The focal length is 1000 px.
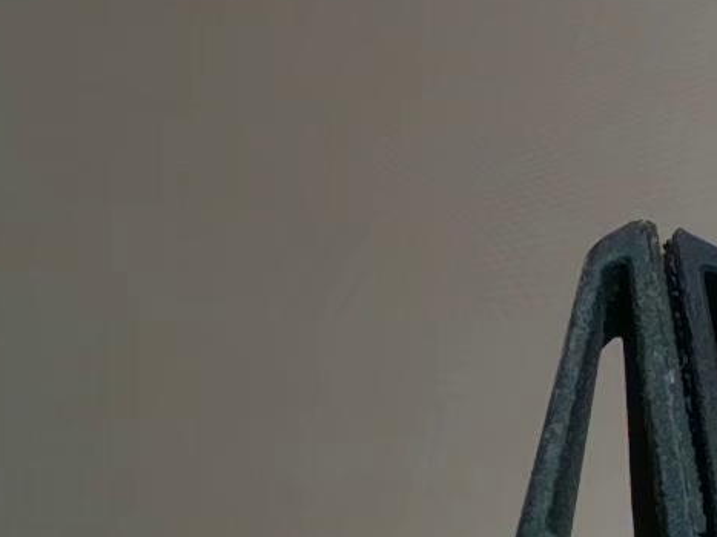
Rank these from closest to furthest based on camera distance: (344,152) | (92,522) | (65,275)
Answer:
(344,152)
(65,275)
(92,522)

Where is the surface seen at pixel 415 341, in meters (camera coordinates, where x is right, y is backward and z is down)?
(0.033, -0.562, 0.041)

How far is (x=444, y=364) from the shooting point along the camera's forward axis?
570mm

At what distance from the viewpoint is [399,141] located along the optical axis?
48.4 cm

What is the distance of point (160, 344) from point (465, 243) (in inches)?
6.94

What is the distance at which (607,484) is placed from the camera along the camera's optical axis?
610 millimetres

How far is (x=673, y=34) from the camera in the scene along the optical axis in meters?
0.441

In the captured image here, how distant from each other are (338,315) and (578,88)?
0.181 metres

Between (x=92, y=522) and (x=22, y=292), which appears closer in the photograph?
(x=22, y=292)

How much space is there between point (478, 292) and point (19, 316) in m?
0.238

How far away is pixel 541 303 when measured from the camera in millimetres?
540

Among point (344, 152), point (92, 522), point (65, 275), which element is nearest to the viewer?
point (344, 152)

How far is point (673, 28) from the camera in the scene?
43.9 centimetres

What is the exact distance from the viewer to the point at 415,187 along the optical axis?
49.9cm

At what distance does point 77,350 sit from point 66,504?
0.431 feet

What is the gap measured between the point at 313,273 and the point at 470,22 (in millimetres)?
161

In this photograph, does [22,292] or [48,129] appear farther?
[22,292]

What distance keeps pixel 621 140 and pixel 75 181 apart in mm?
260

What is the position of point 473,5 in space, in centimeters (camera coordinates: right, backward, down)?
(5.1, -44.1, -11.5)

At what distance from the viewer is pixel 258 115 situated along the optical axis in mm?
482

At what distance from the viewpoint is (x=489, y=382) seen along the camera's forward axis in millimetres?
577

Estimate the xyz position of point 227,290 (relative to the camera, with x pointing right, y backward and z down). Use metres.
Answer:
(-0.065, -0.545, 0.012)

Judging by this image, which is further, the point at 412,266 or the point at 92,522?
the point at 92,522
